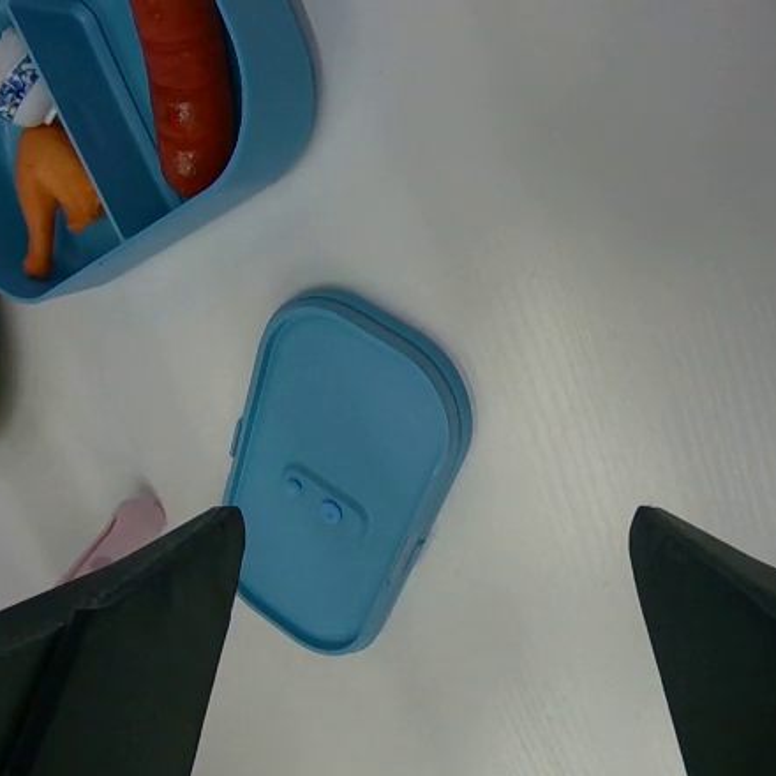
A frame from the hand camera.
<question>Suppose the image is rotated so its right edge becomes the top edge. Would the red sausage near (179,30) be above or below the blue lid near (355,424)?</question>
<answer>below</answer>
<question>To push the blue lid near (355,424) toward the red sausage near (179,30), which side of the blue lid near (355,424) does my hand go on, right or left, from the camera's view?</question>
<answer>right</answer>
<question>Using the usual image convention with the origin at the top-left corner, which has a smaller row index: the red sausage near (179,30) or the blue lid near (355,424)?</question>
<answer>the red sausage</answer>
